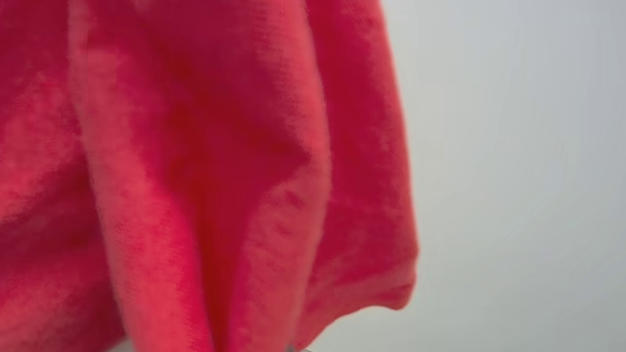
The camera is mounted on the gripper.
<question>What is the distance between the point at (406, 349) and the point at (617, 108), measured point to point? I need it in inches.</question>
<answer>about 17 inches</answer>
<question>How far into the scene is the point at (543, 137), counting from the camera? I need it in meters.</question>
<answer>about 0.57 meters</answer>
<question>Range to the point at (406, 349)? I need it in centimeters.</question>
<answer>about 69 centimeters</answer>
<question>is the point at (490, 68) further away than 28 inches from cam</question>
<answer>no</answer>
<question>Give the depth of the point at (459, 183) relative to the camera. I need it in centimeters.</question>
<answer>about 60 centimeters</answer>
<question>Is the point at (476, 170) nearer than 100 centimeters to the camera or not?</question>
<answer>yes</answer>
